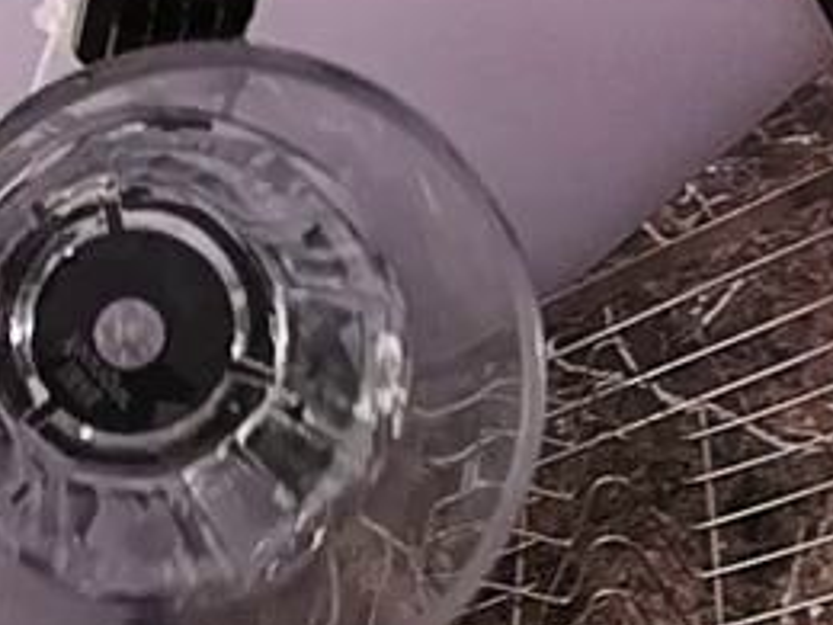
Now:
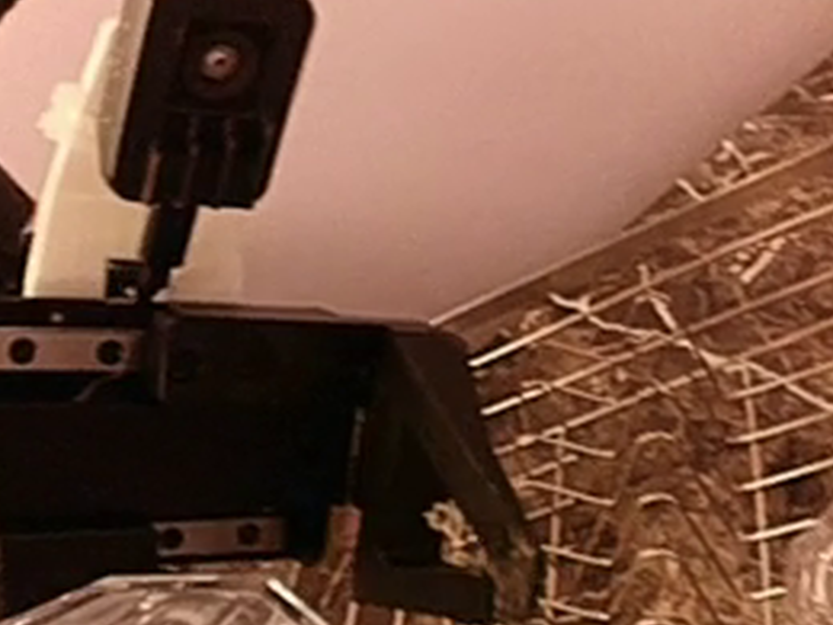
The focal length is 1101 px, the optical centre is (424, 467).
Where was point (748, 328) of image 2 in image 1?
[707, 370]
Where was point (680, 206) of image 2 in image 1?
[645, 250]
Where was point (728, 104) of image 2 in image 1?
[693, 145]
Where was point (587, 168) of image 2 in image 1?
[554, 212]
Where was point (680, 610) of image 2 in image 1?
out of view
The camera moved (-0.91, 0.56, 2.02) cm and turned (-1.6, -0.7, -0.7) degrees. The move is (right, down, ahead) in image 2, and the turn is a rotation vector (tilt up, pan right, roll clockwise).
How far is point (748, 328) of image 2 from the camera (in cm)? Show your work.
Same point in image 1: (707, 370)
Lens distortion: too large to triangulate
Depth by eye ~ 58.4 cm
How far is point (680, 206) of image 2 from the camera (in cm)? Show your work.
Same point in image 1: (645, 250)
Lens distortion: too large to triangulate
Depth by eye ~ 69.9 cm
